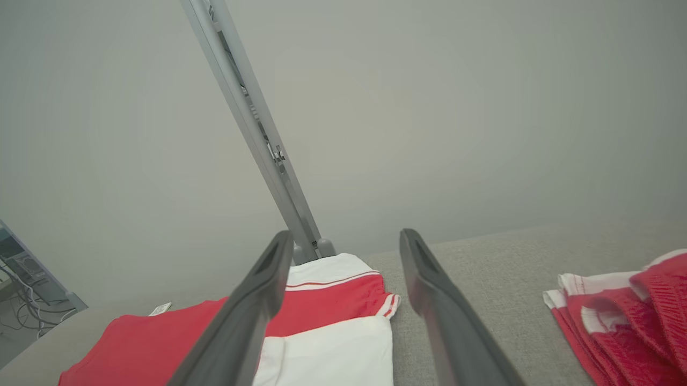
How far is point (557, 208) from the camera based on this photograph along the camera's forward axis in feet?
1.775

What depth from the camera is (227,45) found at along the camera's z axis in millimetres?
420

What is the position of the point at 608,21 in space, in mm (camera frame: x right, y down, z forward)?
(419, -268, 392)

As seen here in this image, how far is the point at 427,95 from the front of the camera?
48.8cm

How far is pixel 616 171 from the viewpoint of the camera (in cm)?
48.9

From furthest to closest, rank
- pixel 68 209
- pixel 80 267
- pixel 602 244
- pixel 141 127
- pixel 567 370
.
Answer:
1. pixel 80 267
2. pixel 68 209
3. pixel 141 127
4. pixel 602 244
5. pixel 567 370

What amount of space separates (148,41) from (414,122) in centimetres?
48.7

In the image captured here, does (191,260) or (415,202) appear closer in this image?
(415,202)

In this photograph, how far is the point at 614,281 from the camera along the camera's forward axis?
19.9cm

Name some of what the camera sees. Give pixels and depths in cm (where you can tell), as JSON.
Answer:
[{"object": "grey fabric-covered worktop", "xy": [483, 279], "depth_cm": 27.2}, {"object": "grey metal post", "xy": [253, 123]}]

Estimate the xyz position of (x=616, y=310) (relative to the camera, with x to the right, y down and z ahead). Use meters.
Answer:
(0.196, 0.085, 0.180)

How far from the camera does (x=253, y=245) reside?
2.207 ft

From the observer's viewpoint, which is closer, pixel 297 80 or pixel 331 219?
pixel 297 80

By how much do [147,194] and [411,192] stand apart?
24.13 inches

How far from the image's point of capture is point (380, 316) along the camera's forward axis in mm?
238

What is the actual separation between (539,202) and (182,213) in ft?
2.630

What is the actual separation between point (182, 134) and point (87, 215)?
1.338 ft

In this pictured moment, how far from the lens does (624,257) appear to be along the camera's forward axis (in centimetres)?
24.4
